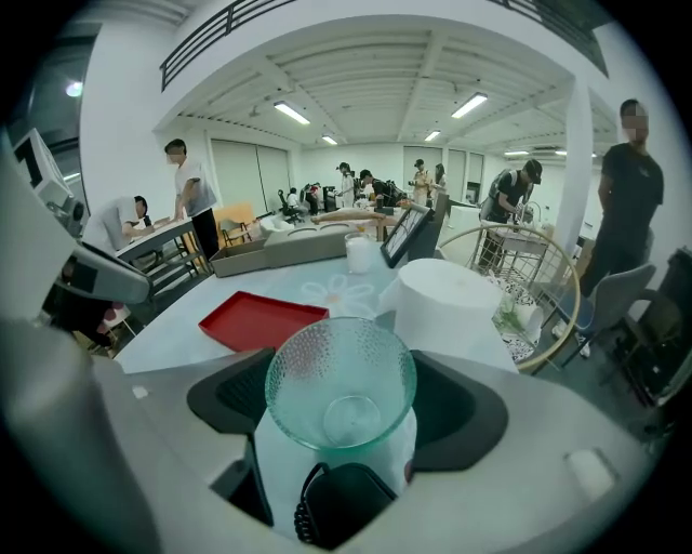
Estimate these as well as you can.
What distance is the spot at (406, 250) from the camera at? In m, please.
Roughly 0.34 m.
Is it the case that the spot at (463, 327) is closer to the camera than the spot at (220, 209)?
Yes.
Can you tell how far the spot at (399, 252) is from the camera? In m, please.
Roughly 0.35 m.
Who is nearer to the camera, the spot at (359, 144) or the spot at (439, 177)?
The spot at (439, 177).
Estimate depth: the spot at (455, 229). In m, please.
Roughly 3.32 m.
